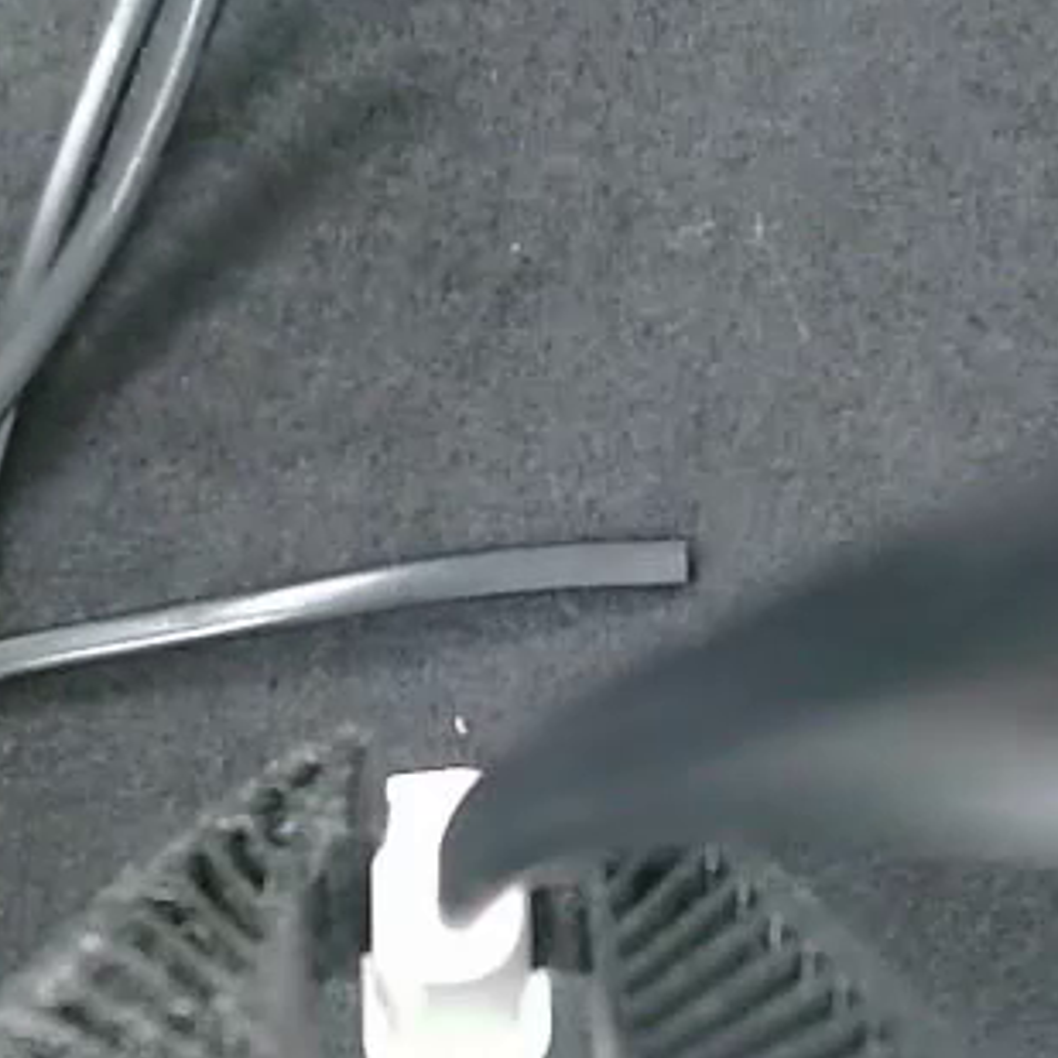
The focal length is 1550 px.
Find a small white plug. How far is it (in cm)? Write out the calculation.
Pixel: (450, 974)
Edges: (371, 927), (529, 927)
Apparent size = 529 - 371 = 158 px
Real size ~ 1.2 cm
Depth = focal length * real size / apparent size = 1550 * 1.2 / 158 = 11.8 cm
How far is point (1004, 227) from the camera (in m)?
0.167
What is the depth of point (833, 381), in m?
0.166
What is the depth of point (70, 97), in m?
0.174
